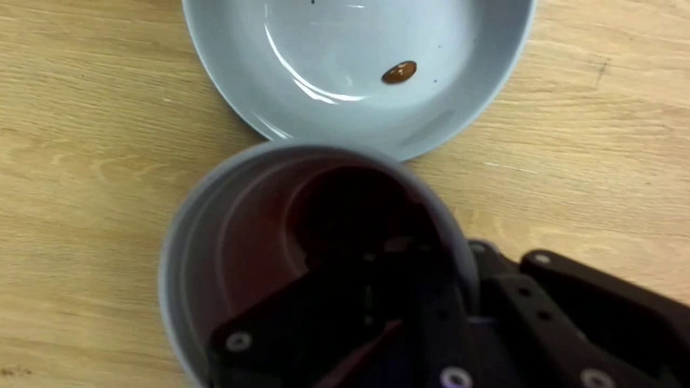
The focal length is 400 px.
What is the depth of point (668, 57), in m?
0.276
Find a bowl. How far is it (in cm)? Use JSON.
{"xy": [298, 55], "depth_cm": 25.9}
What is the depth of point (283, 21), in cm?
25.1
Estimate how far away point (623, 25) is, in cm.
26.7
